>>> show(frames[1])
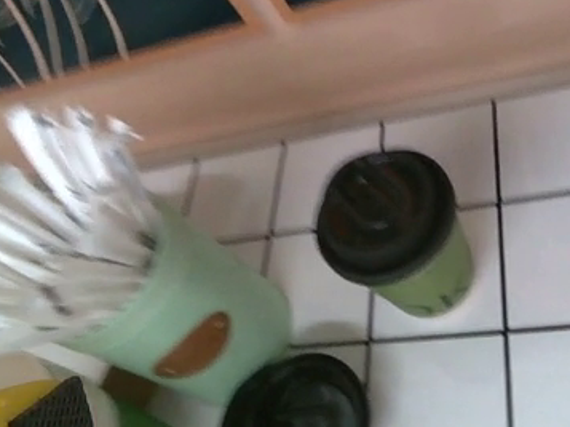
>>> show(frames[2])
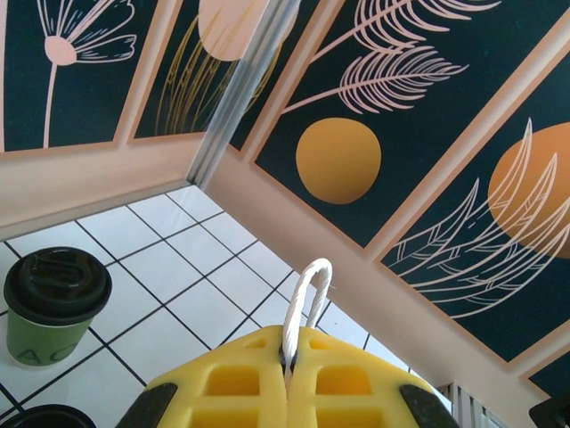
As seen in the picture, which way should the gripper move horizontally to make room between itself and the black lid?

right

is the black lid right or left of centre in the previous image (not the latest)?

right

